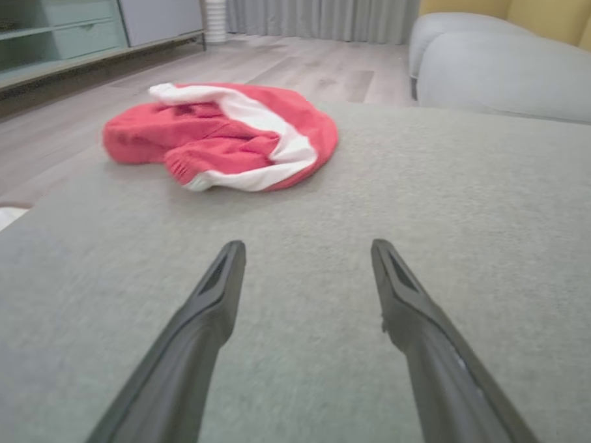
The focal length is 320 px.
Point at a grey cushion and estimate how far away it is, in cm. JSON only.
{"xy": [502, 74], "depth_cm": 68.4}
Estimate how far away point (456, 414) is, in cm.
5.5
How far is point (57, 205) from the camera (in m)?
0.25
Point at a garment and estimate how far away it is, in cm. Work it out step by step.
Location: (235, 141)
Edges: (103, 137), (337, 137)
Span in the image = 337 − 103 = 234 px
True span ≈ 21.4 cm
Depth = focal length × true span ÷ span in the image = 320 × 21.4 ÷ 234 = 29.3 cm
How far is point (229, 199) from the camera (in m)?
0.24
